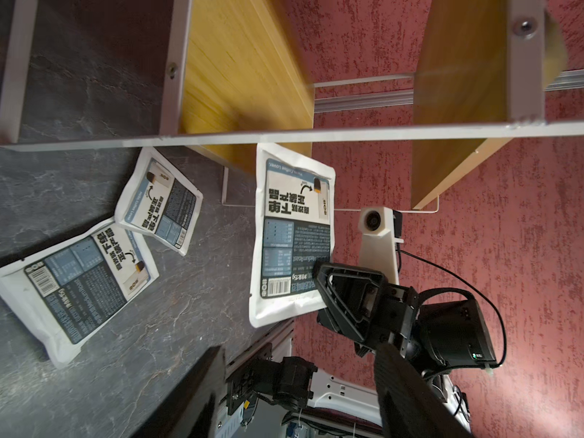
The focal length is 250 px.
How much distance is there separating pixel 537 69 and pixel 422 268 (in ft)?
2.542

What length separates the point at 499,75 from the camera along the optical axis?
0.104 metres

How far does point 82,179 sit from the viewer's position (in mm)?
247

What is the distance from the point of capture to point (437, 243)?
30.02 inches

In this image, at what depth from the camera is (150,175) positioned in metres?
0.302

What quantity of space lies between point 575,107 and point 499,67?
962 millimetres

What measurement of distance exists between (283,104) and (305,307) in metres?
0.219

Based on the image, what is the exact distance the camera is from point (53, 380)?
23.1 cm

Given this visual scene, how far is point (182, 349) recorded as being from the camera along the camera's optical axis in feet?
1.247

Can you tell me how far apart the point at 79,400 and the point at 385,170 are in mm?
854

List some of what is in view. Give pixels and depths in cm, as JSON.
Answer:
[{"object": "blue-grey bag", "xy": [293, 228], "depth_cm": 20.5}]

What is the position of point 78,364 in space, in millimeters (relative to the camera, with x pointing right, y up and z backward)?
(-209, -134, -250)

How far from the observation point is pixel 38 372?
221 millimetres

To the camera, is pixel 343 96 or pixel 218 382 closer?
pixel 218 382

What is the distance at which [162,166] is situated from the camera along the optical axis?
12.53 inches

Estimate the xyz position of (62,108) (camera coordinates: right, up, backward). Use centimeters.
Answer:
(-20.7, 9.4, -22.9)

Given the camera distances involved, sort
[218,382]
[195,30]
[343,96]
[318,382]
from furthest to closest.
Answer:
1. [343,96]
2. [318,382]
3. [195,30]
4. [218,382]

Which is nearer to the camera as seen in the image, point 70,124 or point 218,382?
point 218,382
